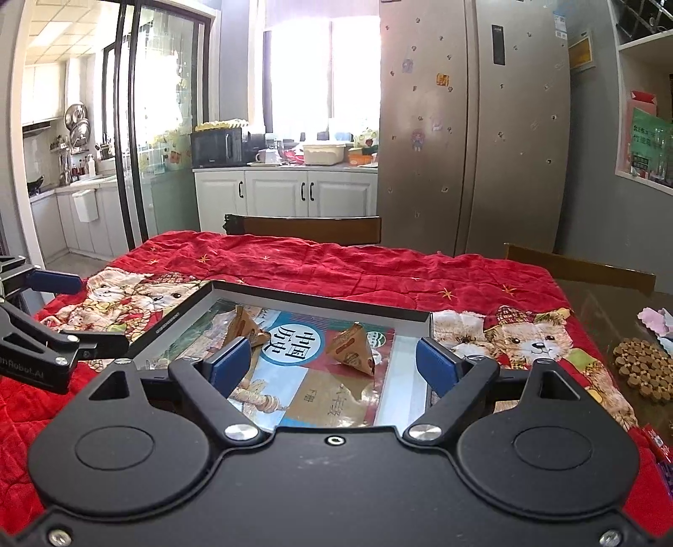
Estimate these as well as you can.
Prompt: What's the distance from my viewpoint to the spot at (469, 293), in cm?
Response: approx. 48.4 centimetres

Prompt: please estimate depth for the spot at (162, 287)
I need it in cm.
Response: approx. 51.0 centimetres

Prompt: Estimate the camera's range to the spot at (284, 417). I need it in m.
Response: approx. 0.271 metres

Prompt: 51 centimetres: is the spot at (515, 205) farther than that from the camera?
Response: yep

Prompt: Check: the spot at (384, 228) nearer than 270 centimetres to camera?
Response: yep

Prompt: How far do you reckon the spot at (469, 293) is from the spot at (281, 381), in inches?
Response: approx. 13.2 inches

